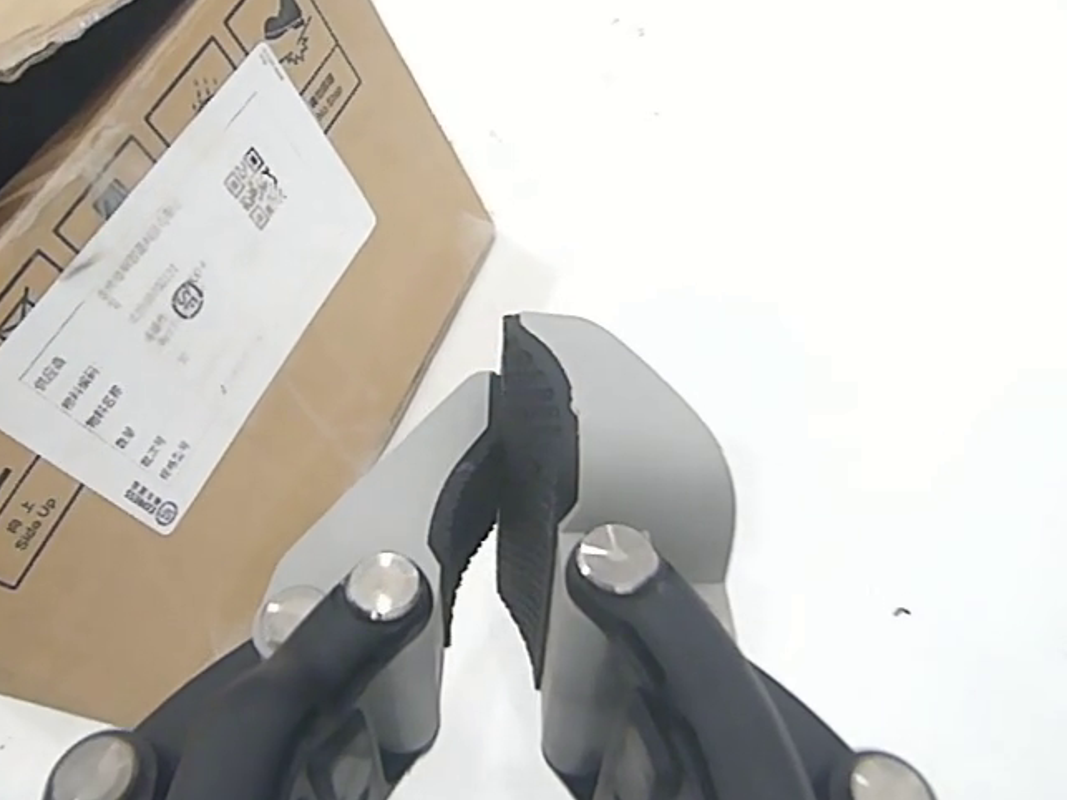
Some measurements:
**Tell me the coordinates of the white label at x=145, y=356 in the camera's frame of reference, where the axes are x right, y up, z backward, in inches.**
-3.9, 0.2, -8.5

